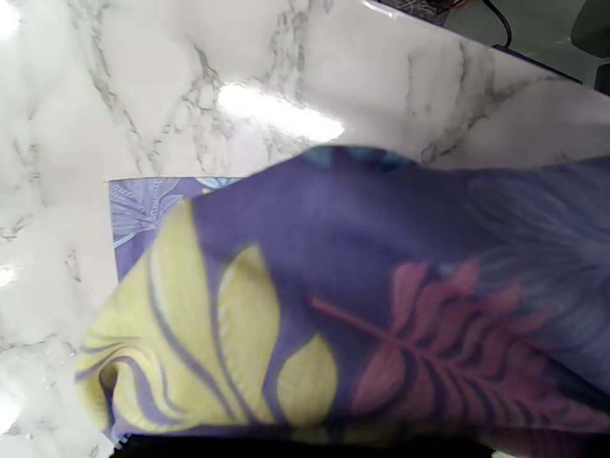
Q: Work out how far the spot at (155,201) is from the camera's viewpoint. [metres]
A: 0.199 m
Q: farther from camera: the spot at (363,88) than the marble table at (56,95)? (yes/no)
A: no
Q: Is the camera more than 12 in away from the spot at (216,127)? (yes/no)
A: no
